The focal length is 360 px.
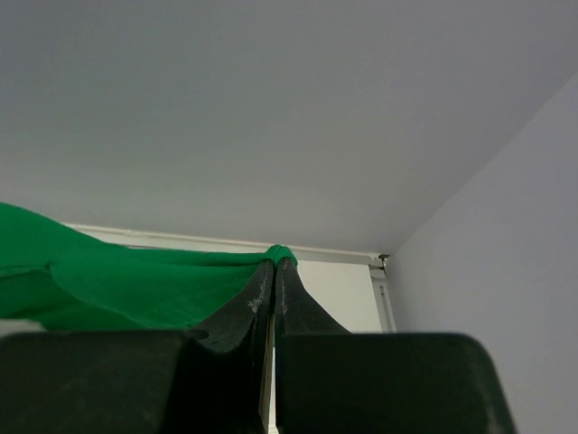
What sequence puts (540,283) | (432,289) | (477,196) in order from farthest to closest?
(432,289), (477,196), (540,283)

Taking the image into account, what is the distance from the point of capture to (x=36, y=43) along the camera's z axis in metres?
0.38

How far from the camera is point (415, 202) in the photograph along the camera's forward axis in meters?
0.67

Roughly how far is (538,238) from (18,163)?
29.23 inches

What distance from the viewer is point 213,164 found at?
54.5cm

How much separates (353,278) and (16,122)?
2.069ft

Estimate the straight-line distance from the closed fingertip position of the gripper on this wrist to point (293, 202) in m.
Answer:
0.49

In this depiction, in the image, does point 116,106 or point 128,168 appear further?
point 128,168

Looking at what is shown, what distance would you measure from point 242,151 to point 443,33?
0.974ft

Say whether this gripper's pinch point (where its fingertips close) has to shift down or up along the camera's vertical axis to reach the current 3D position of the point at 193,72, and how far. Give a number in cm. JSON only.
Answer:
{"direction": "up", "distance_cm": 19.2}

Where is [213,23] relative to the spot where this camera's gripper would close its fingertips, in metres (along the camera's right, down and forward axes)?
(-0.077, -0.226, 0.226)

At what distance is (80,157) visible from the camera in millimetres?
511

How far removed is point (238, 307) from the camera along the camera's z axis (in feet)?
0.30

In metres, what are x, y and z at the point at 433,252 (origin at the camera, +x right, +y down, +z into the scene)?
(0.276, 0.064, 0.690)

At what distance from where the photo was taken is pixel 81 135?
0.48m

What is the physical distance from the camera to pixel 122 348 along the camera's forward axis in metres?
0.03

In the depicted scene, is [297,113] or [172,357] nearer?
[172,357]

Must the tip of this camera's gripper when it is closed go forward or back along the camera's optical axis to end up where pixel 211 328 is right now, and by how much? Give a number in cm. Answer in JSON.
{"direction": "back", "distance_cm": 7.0}

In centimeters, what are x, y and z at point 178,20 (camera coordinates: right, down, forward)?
(-11.7, -20.8, 36.9)

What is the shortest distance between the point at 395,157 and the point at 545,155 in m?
0.20

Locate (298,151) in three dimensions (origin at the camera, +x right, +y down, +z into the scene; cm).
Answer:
(1.1, -10.2, 53.7)

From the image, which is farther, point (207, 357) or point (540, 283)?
point (540, 283)

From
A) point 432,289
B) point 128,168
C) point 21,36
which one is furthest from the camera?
point 432,289

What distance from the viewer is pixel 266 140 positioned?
513 millimetres

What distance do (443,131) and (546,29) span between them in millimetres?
163

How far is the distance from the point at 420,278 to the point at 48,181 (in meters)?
0.69

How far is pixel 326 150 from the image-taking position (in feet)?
1.77
